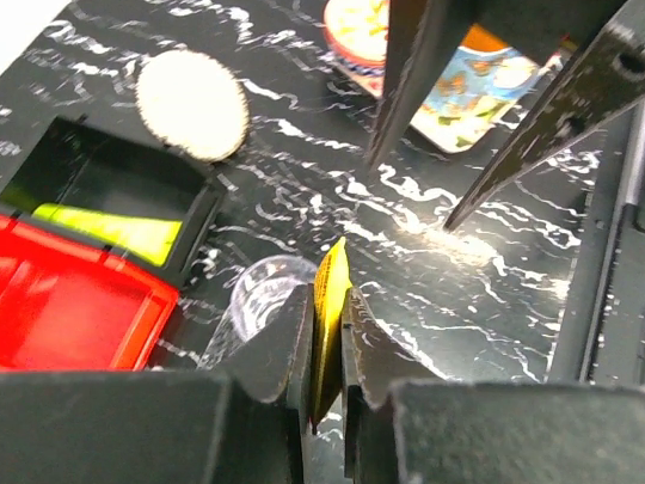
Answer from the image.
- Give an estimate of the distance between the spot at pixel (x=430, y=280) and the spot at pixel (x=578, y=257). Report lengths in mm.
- About 177 millimeters.
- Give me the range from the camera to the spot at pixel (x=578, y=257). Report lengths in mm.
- Looks like 515 millimeters.
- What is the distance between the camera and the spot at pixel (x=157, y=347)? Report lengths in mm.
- Roughly 453 millimeters.
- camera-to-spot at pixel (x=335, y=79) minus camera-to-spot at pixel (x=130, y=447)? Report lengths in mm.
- Close to 552 millimeters.
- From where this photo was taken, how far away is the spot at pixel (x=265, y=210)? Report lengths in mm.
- 512 millimeters from the camera.
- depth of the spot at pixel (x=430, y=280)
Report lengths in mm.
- Maybe 492 millimeters.
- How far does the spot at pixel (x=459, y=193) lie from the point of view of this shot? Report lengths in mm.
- I'd say 533 millimeters.
